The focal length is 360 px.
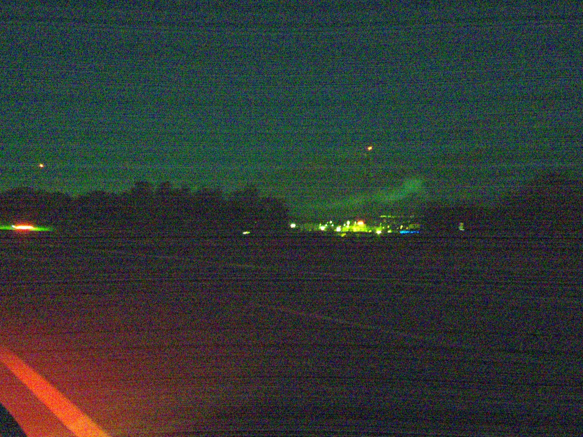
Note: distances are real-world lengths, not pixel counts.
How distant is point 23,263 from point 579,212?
32.8 m

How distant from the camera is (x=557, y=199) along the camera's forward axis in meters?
27.0

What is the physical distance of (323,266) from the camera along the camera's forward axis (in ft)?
40.3

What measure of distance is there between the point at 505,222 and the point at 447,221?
18.2 feet

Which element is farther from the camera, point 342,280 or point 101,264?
point 101,264

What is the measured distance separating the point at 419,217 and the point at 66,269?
104 ft

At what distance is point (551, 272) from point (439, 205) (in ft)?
102

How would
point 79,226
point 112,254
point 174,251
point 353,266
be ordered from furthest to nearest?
point 79,226 > point 112,254 > point 174,251 > point 353,266

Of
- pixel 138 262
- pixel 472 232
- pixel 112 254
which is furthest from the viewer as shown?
pixel 472 232

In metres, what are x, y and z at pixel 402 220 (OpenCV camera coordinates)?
(13.01, 0.23, 43.70)

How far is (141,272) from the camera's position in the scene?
11551 millimetres

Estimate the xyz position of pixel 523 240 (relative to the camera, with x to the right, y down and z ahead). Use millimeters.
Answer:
(14684, 1340, 23917)

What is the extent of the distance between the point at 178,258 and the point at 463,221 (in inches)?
1231

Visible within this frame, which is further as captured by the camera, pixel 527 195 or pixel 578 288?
pixel 527 195

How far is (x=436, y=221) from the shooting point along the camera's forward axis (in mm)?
34705

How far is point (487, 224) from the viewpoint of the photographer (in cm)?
3298

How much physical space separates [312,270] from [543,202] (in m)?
21.9

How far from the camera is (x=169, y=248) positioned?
18342 millimetres

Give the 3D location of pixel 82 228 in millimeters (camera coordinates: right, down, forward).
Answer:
(-45464, 2159, 76702)

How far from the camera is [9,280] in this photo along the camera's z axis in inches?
399

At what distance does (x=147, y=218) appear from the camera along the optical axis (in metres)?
60.1

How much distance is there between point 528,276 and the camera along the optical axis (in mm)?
8835

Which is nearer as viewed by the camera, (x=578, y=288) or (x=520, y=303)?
(x=520, y=303)
